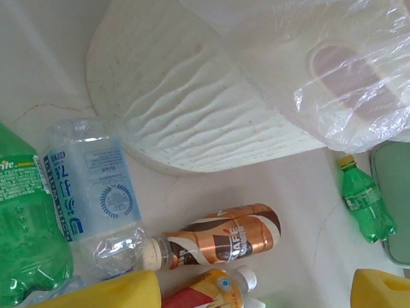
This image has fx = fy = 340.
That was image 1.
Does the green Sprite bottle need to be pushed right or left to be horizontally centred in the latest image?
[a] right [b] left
b
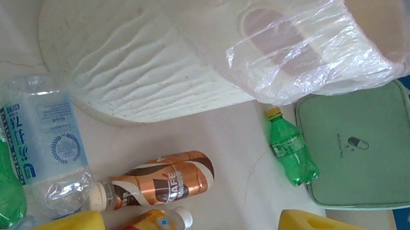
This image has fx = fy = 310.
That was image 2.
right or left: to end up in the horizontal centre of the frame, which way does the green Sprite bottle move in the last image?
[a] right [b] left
b
